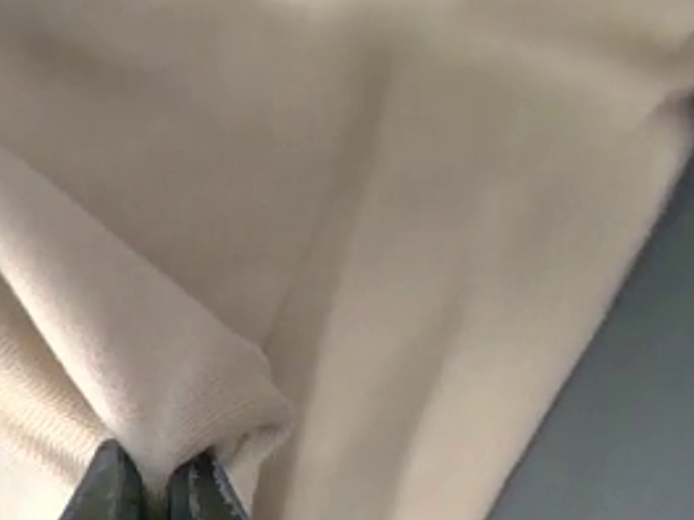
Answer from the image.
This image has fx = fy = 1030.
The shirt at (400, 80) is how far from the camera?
~9 inches.
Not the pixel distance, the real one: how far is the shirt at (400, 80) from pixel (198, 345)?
~4 inches.
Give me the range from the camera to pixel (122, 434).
~5 inches.
